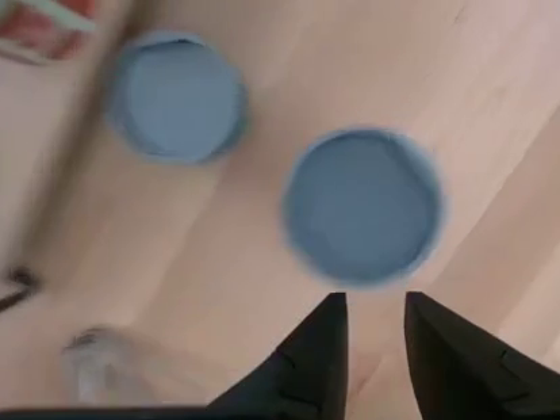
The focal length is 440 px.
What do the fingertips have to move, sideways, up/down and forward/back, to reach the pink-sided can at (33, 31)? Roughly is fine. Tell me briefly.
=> 133 millimeters left, 75 millimeters up and 99 millimeters forward, relative to the hand.
